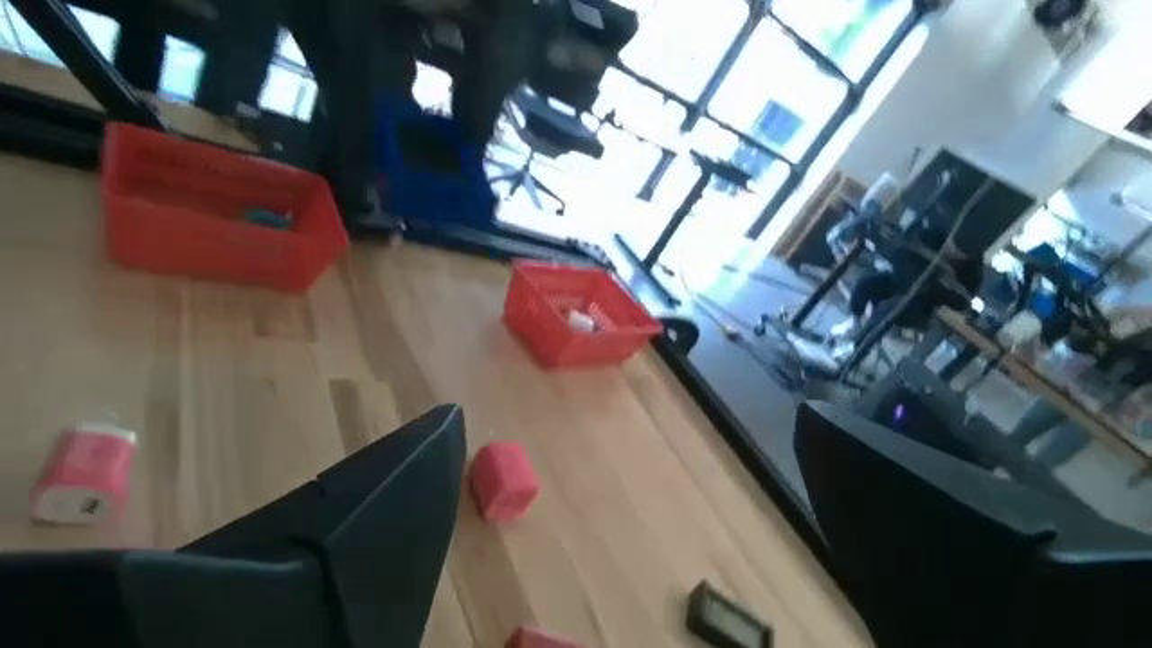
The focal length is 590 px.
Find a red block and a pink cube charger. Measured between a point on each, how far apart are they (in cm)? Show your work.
Red block: pixel (506, 483), depth ≈ 37.3 cm
Pink cube charger: pixel (81, 486), depth ≈ 24.8 cm
Offset in the image plane ≈ 16.9 cm
Depth offset = 37.3 - 24.8 = 12.5 cm
Total distance = sqrt(offset in the image plane^2 + depth offset^2) = sqrt(16.9^2 + 12.5^2) = 21.0 cm
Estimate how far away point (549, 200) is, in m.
3.648
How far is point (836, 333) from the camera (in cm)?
369.9
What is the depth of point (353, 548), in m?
0.065
